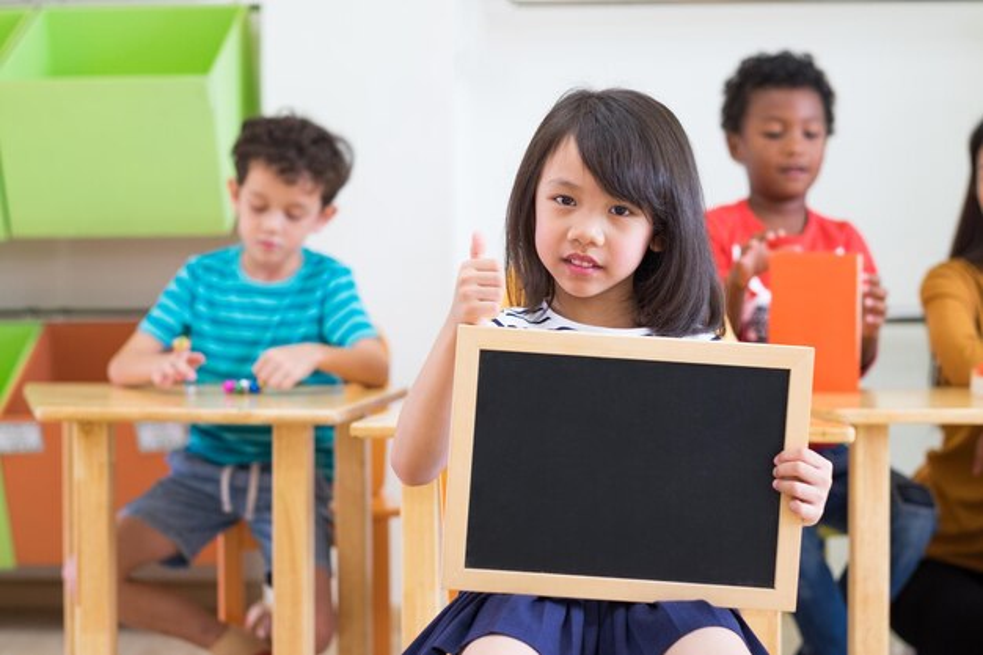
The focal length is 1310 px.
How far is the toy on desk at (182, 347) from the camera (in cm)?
224.8
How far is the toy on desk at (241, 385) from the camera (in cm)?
215.0
